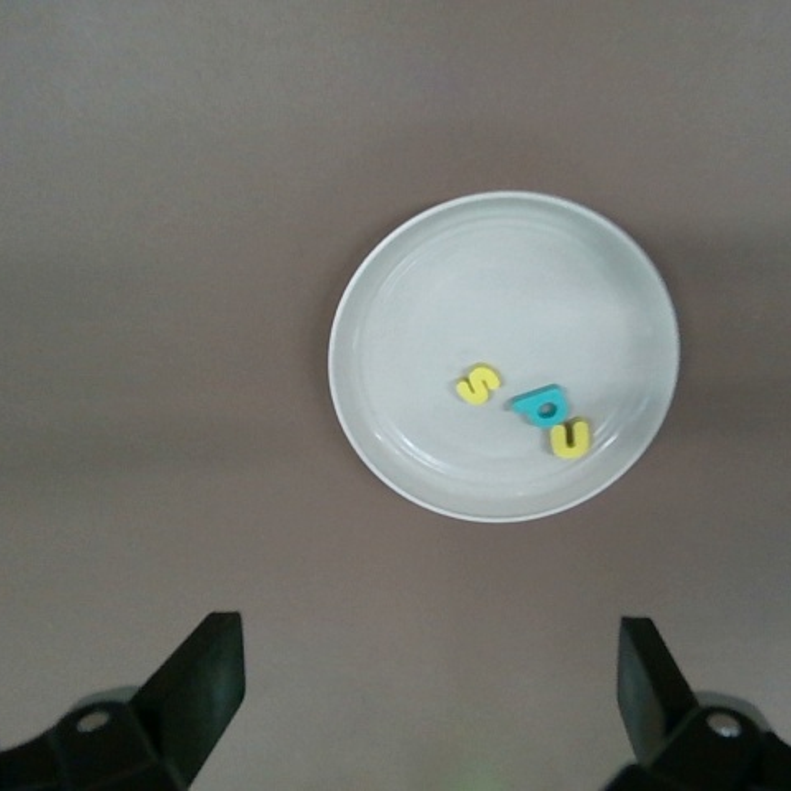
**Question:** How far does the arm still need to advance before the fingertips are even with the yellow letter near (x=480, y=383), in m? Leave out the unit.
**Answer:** 0.222

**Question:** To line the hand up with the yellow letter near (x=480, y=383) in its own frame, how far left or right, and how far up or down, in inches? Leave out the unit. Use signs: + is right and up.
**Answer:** [0.5, 1.7]

